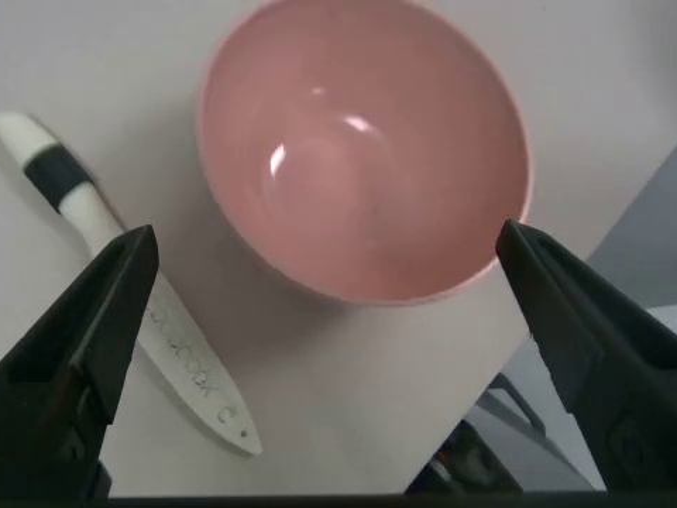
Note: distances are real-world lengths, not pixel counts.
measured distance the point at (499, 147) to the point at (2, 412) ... 214 mm
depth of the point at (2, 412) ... 67 mm
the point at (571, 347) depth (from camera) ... 97 mm
